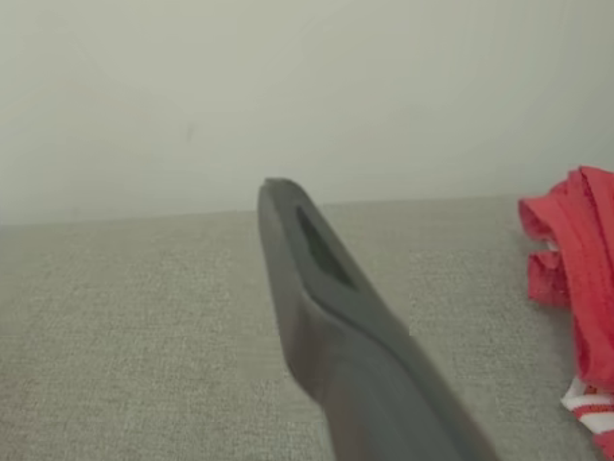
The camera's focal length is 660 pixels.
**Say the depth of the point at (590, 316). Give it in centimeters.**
26.9

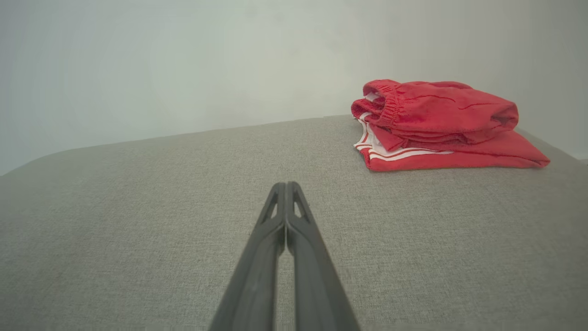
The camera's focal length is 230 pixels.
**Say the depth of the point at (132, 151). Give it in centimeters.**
40.2

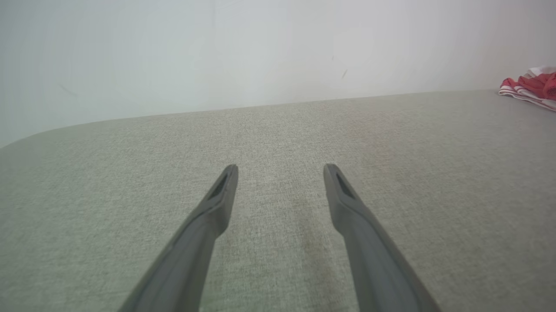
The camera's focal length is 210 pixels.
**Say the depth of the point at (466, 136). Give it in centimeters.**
22.4

